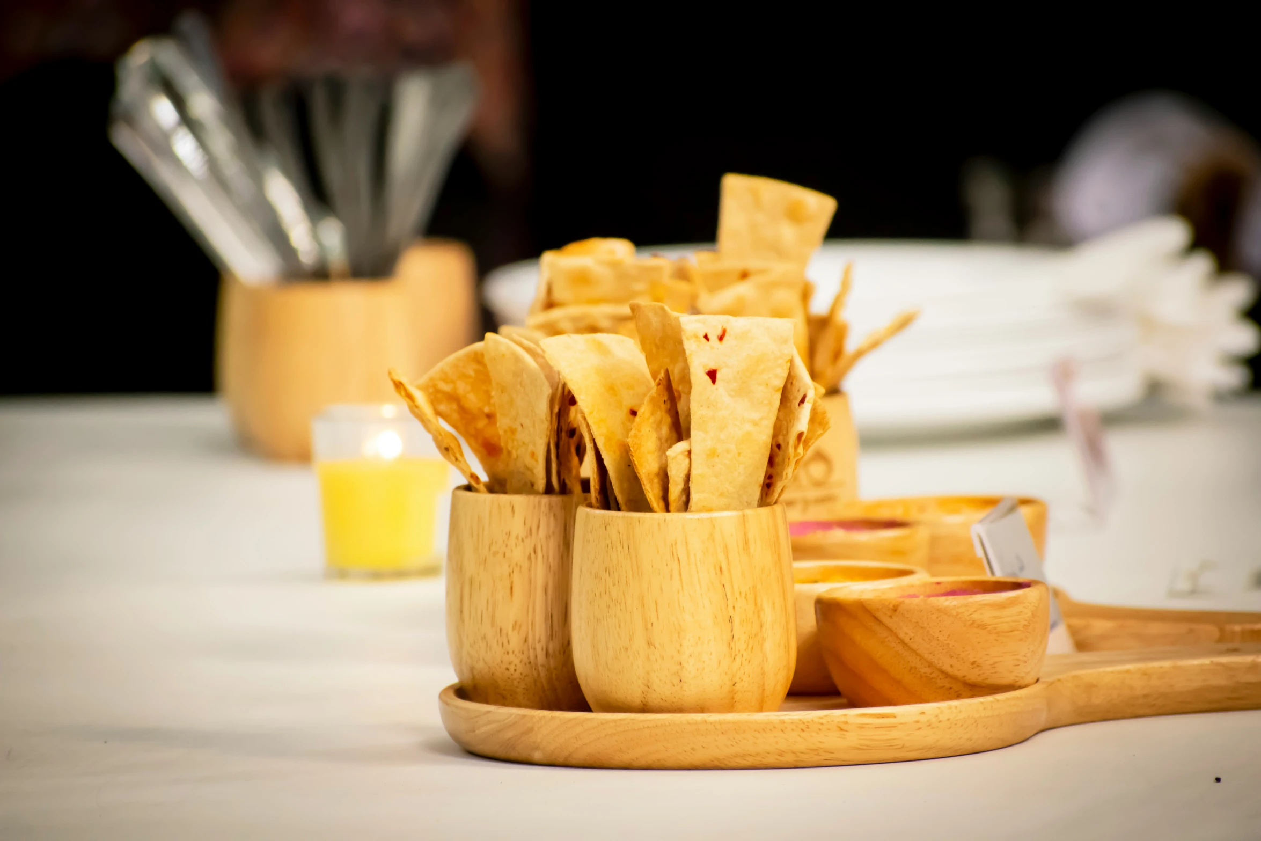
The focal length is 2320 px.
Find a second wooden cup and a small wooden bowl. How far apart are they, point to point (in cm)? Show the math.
Second wooden cup: at (512, 599), depth: about 74.2 cm
Small wooden bowl: at (933, 638), depth: about 72.8 cm
Gap in the image plane: about 13.4 cm
Depth gap = 74.2 - 72.8 = 1.4 cm
Total distance = sqrt(gap in the image plane^2 + depth gap^2) = sqrt(13.4^2 + 1.4^2) = 13.5 cm
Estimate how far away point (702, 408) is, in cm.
71.7
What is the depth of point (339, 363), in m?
1.424
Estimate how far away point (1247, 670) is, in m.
0.773
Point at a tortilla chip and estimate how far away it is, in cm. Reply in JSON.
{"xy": [734, 403], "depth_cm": 72.0}
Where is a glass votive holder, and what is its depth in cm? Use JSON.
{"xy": [379, 491], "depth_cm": 105.5}
